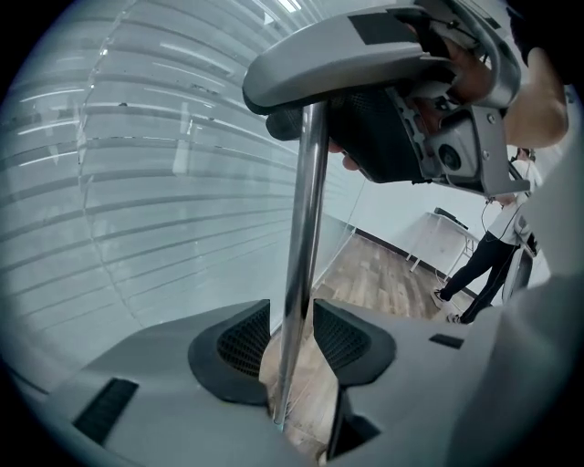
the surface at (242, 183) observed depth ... 5.5 in
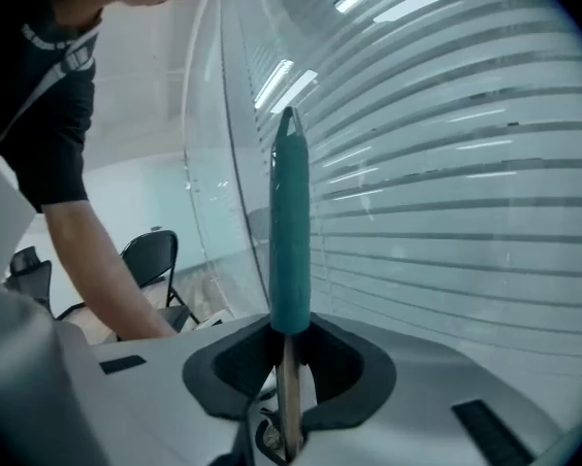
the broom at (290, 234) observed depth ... 3.0 in
